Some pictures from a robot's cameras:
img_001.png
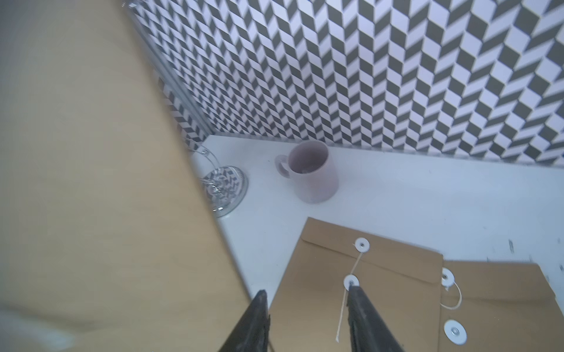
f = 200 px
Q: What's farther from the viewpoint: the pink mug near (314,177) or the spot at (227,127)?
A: spot at (227,127)
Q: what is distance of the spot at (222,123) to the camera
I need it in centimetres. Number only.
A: 70.3
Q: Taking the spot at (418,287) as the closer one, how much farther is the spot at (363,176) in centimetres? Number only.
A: 14.8
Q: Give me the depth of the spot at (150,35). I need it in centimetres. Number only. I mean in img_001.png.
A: 53.8
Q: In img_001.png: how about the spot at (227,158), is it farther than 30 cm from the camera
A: yes
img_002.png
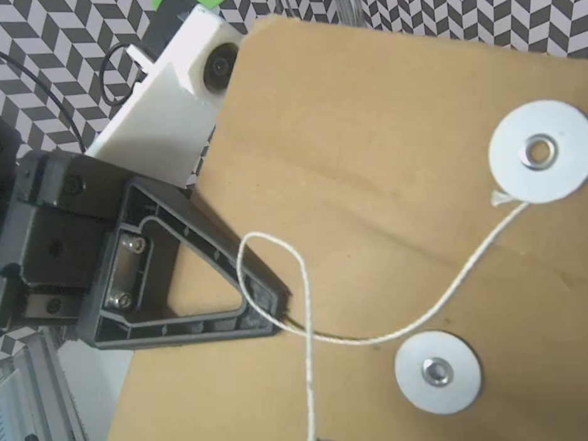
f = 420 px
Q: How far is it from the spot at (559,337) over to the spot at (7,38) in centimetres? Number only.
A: 61.0
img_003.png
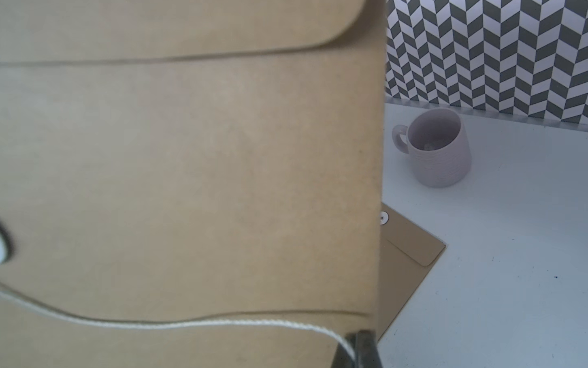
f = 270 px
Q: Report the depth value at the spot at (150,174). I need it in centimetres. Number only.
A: 9.0
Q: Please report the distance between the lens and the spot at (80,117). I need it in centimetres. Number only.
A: 8.7
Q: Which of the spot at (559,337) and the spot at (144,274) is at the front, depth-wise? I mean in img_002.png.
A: spot at (559,337)
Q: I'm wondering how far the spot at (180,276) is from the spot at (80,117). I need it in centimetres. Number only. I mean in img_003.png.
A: 5.3
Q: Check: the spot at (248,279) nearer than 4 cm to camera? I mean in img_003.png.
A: no
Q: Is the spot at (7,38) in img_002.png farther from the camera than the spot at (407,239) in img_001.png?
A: yes
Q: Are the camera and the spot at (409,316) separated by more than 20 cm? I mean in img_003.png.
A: yes
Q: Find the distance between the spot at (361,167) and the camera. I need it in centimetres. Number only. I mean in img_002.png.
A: 13.5
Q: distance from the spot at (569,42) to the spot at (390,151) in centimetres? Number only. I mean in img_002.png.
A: 51.7
